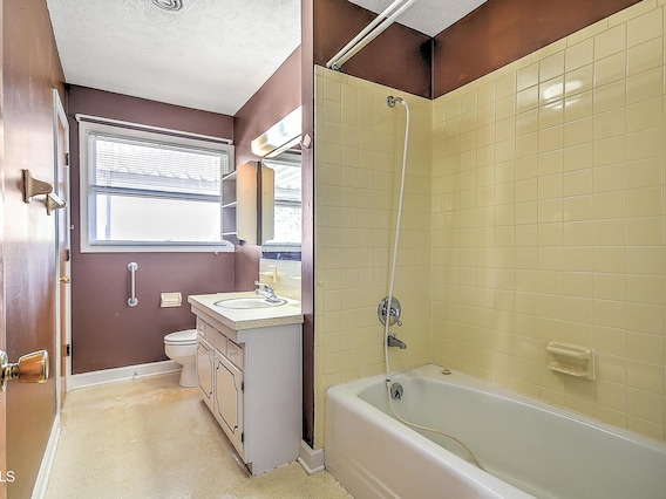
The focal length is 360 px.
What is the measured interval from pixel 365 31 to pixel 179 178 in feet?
7.78

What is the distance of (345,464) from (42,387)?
1538mm

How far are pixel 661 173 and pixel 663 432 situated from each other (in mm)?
964

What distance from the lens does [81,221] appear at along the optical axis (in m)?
2.99

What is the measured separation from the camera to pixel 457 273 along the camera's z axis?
7.07 feet

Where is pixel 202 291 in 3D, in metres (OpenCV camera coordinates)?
(-1.26, 0.40, 3.49)

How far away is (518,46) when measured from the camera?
6.03 feet

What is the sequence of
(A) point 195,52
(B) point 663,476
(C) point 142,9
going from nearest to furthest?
(B) point 663,476, (C) point 142,9, (A) point 195,52

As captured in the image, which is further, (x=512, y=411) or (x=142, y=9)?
(x=142, y=9)

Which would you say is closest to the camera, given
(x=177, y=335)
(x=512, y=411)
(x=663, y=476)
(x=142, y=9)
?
(x=663, y=476)

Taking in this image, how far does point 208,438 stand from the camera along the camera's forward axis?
7.22 ft

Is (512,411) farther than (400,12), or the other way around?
(512,411)

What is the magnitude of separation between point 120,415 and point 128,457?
590 millimetres

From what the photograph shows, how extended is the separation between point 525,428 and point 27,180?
238cm

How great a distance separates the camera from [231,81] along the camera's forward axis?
293 cm

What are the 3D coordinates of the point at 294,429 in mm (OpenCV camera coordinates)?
(-209, 983, 1983)

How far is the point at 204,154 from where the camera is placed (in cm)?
351

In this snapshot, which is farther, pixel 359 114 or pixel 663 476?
pixel 359 114

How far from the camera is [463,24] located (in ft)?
6.98

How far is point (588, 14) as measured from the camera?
5.17 ft

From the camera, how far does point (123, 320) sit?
3155mm

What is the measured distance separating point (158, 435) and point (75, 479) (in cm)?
48

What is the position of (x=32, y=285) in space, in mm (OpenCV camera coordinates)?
(-1304, 155, 1562)
